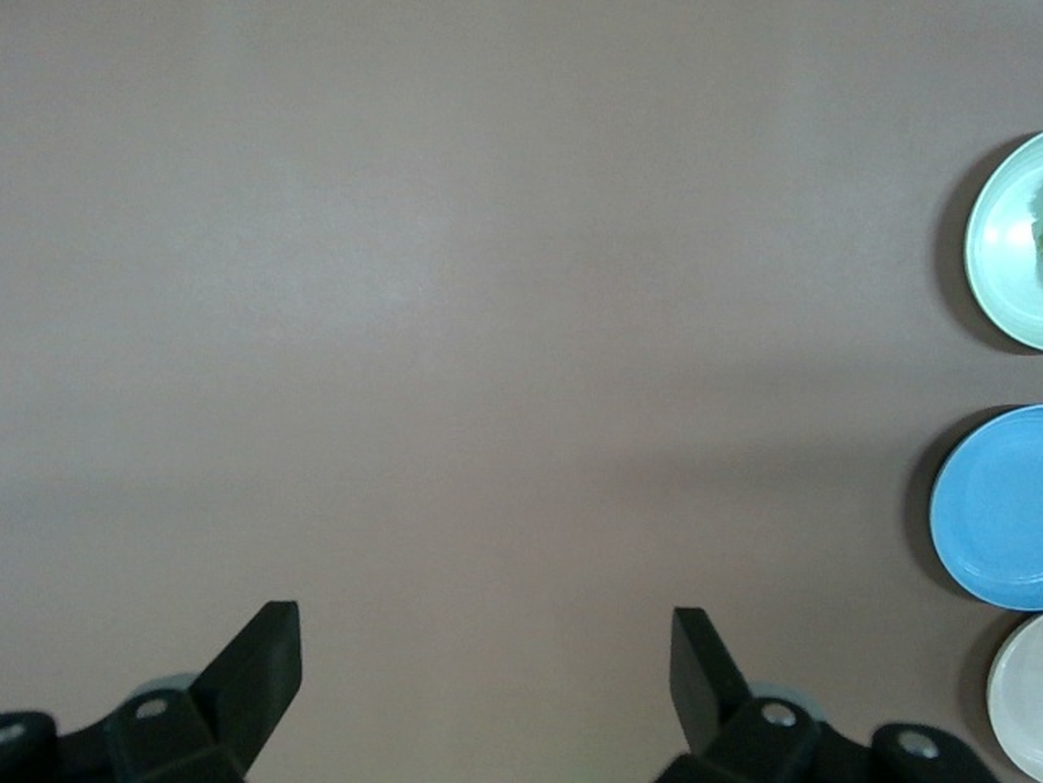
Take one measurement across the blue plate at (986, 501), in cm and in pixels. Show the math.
True size ≈ 16.8 cm
Edge pixels: (986, 423), (986, 601)
Size in pixels = 601 − 423 = 178 px
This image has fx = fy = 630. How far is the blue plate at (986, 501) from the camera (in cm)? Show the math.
Depth = focal length × true size / size in pixels = 630 × 16.8 / 178 = 59.5 cm
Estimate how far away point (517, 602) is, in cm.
61.2
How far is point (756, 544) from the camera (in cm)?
60.5
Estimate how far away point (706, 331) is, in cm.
58.5
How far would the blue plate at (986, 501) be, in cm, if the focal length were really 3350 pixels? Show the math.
Depth = focal length × true size / size in pixels = 3350 × 16.8 / 178 = 316.2 cm
